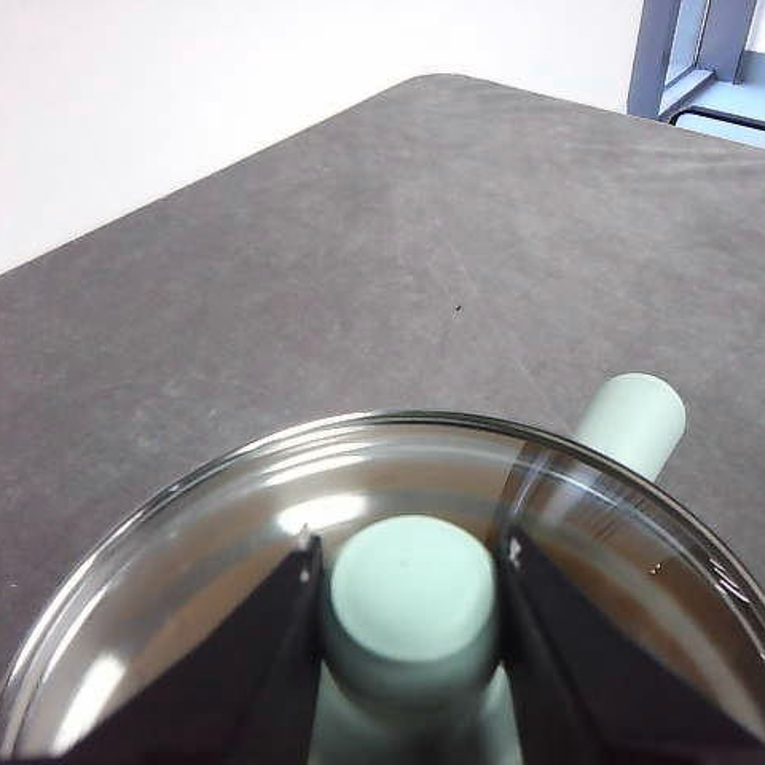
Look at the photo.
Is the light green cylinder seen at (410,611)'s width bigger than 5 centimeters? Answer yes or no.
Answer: no
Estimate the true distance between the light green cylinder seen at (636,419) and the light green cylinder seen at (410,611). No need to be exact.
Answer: 16 centimeters
